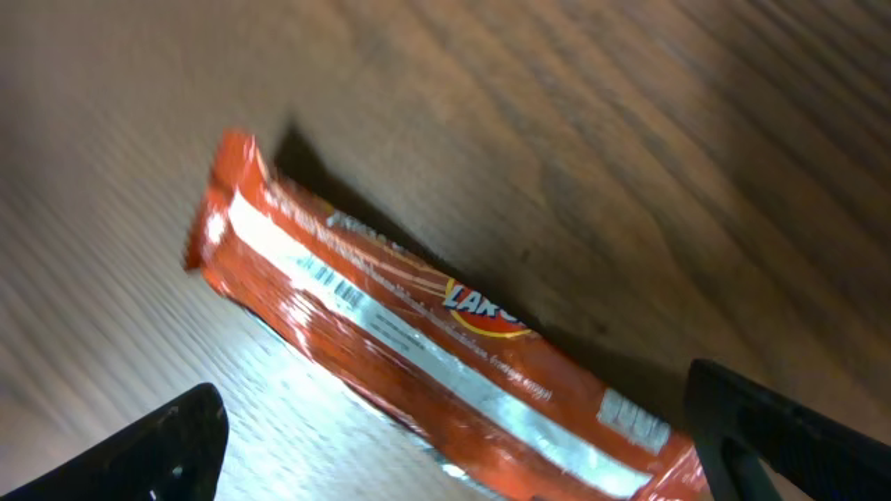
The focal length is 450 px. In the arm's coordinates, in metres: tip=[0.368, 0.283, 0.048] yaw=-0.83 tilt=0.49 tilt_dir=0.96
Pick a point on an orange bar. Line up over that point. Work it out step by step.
Orange bar: at (416, 350)
Going straight down, the gripper lands at: (456, 371)
Offset right in the image: about -0.012 m
Offset up in the image: about 0.007 m
Image right, in the arm's axes = (cos(yaw), sin(yaw)) = (cos(-0.83), sin(-0.83)) = (0.675, -0.738)
Image up, in the arm's axes = (-sin(yaw), cos(yaw)) = (0.738, 0.675)
Move = offset right * image right + offset up * image up = -0.012 * (0.675, -0.738) + 0.007 * (0.738, 0.675) = (-0.003, 0.014) m
New position = tip + move = (0.368, 0.283) + (-0.003, 0.014) = (0.365, 0.297) m
Distance to move = sqrt((-0.003)^2 + 0.014^2) = 0.014 m
Lined up before the move (within 0.02 m)? 0.014 < 0.02, so yes
